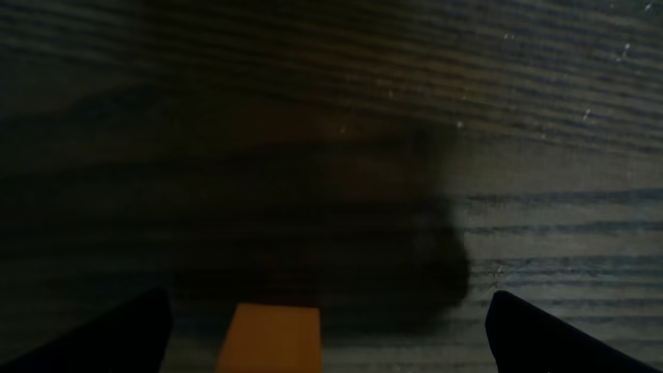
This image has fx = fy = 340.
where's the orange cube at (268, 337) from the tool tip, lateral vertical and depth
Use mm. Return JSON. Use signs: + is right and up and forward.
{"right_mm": -15, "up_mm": -5, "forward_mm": -6}

